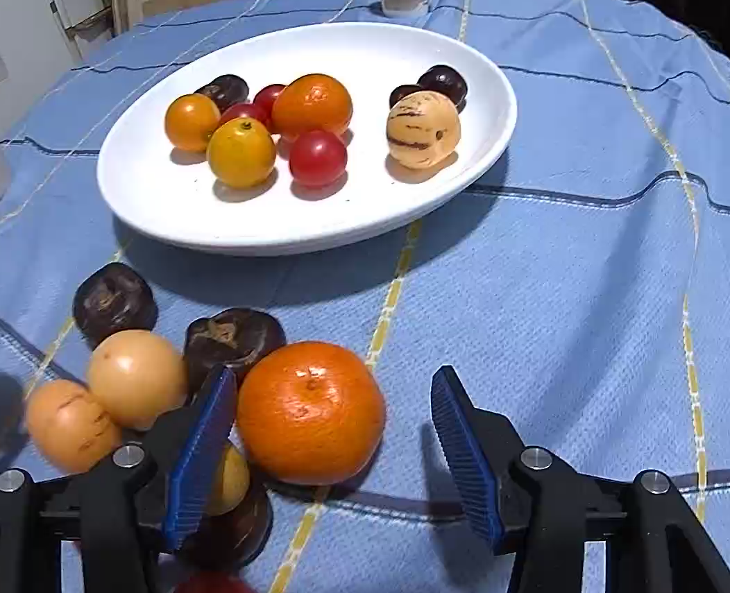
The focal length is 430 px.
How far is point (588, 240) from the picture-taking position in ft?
0.624

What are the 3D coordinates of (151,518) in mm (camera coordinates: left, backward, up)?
(37, -62, -40)

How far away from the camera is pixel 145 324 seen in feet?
0.567

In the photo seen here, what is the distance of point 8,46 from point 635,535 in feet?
5.308

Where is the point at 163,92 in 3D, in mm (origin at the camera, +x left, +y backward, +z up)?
(150, -268, 152)

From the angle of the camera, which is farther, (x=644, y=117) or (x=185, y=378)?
(x=644, y=117)

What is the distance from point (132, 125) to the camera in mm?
243

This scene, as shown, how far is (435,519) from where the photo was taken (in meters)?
0.127

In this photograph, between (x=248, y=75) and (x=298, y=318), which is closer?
(x=298, y=318)

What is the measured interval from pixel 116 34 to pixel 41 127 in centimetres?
128.0

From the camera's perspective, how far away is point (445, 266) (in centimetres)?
18.9

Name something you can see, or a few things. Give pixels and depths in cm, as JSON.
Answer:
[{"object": "white oval plate", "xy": [333, 227], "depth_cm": 15.7}, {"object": "big orange", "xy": [310, 411], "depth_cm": 11.5}]

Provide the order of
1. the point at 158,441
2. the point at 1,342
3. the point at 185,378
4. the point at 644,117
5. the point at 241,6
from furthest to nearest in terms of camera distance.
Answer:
the point at 241,6 > the point at 644,117 > the point at 1,342 > the point at 185,378 > the point at 158,441

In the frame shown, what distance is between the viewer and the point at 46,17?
898 millimetres

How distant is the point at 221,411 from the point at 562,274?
0.153 m

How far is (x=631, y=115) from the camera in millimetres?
256

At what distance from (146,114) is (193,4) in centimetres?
123.9

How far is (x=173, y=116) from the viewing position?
0.225m
